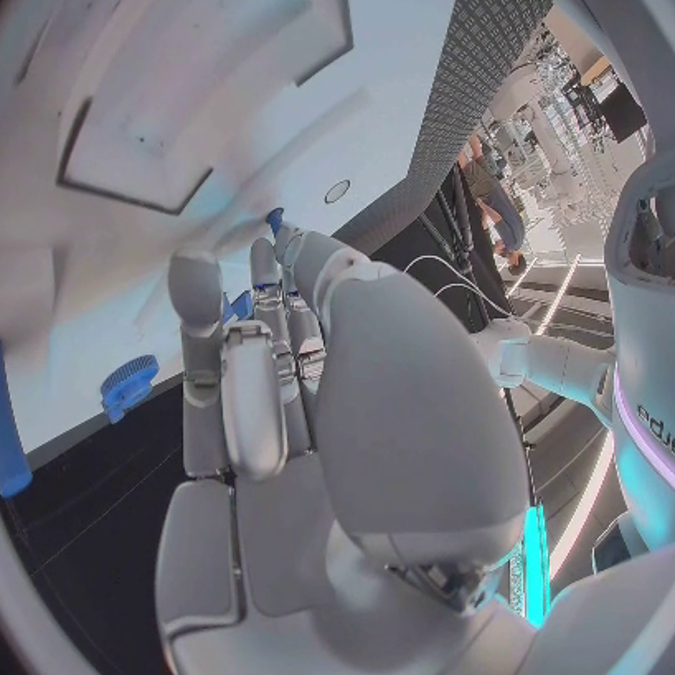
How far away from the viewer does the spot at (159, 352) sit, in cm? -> 17.8 centimetres
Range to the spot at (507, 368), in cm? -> 38.6 centimetres
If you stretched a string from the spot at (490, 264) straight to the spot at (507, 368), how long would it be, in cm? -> 122.7 centimetres
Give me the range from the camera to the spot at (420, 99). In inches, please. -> 4.1 inches
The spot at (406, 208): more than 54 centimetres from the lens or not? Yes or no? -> no
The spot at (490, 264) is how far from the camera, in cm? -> 128.3 centimetres
